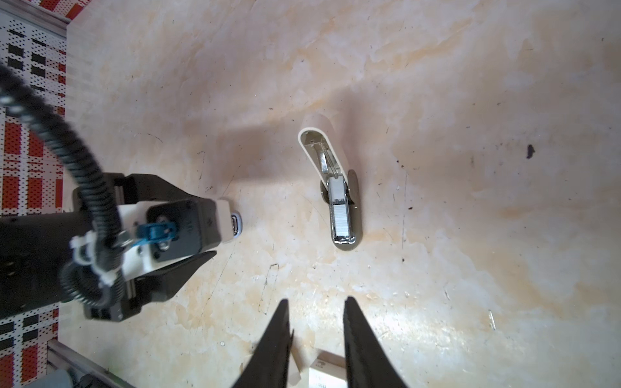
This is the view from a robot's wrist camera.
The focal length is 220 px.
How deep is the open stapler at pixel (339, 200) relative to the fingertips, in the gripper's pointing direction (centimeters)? Approximately 10.0 centimeters
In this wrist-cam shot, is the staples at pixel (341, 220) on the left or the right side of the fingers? Right
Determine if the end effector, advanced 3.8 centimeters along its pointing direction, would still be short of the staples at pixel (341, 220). Yes
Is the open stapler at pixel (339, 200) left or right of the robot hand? Right
